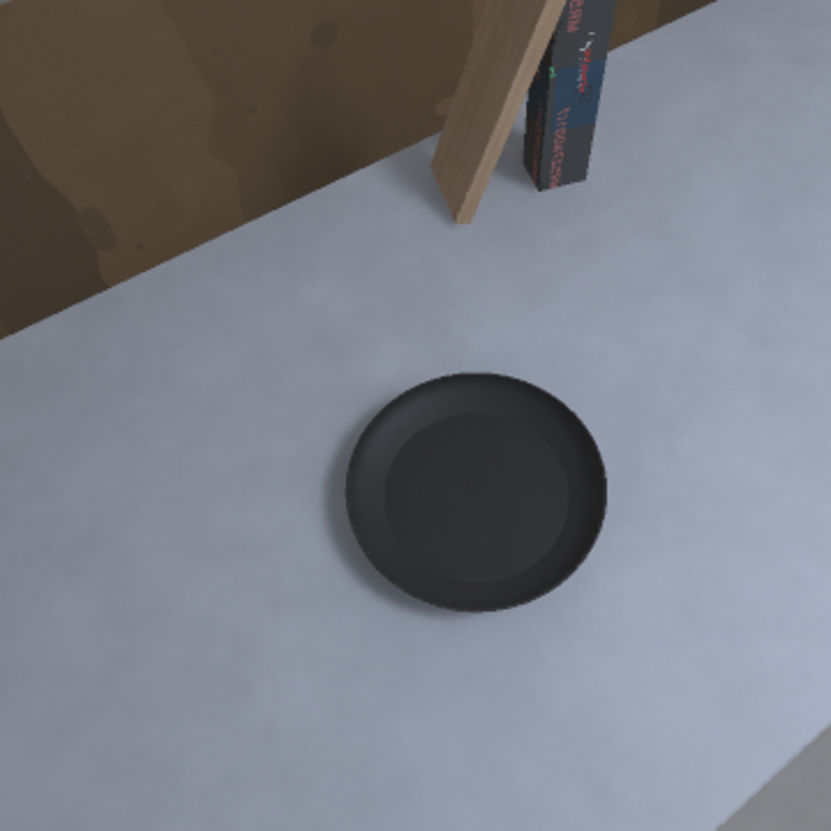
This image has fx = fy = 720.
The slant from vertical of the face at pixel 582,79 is 0°.
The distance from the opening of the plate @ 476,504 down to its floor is 2 cm.
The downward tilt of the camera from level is 59°.
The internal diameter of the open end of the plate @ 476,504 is 18 cm.
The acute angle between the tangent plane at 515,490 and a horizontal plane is 0°.
